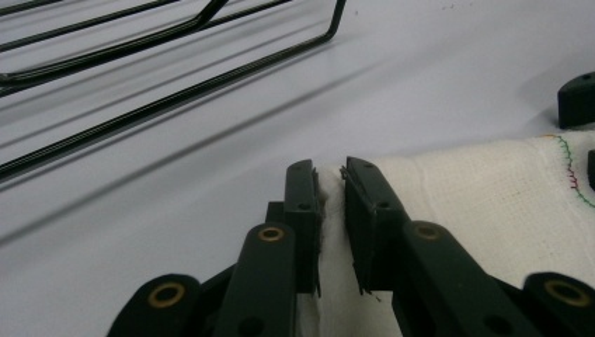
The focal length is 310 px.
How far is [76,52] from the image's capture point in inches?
5.55

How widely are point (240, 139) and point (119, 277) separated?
0.215 ft

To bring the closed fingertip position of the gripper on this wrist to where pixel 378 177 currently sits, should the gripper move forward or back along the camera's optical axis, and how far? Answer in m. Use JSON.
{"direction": "back", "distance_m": 0.026}

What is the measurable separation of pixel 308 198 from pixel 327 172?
2.6cm

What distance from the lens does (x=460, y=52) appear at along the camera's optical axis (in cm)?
16.6

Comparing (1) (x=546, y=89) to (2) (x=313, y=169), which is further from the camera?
(1) (x=546, y=89)

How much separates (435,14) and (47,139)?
20.7 cm

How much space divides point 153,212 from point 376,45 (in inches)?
5.33

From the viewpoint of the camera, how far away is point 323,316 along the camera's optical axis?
3.19 inches

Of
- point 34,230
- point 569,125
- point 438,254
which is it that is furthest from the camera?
point 569,125

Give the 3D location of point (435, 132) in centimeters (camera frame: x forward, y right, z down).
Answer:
(13.9, 6.3, -1.6)

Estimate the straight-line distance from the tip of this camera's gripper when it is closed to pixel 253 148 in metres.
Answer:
0.035

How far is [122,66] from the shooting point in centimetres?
14.0

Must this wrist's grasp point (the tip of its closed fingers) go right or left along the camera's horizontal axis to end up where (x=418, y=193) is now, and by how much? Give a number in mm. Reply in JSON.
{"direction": "right", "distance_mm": 31}

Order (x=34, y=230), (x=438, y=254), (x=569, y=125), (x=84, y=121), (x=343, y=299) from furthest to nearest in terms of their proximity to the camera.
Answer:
(x=569, y=125), (x=84, y=121), (x=34, y=230), (x=343, y=299), (x=438, y=254)

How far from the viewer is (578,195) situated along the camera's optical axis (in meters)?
0.113

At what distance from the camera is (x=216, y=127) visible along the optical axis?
0.424ft

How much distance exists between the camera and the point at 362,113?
0.140 metres

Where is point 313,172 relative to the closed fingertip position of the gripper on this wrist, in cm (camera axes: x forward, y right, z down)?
(-1.5, -0.5, -0.6)

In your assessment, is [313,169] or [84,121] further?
[84,121]

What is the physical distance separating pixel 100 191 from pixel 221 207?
45 mm

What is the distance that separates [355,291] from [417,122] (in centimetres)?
8.8

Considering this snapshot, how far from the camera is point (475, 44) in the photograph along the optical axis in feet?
0.560

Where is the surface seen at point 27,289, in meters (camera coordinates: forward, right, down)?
(0.095, -0.085, 0.038)

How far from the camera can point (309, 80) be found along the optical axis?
0.146m

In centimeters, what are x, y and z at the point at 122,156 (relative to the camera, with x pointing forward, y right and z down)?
(11.9, -6.9, -0.5)
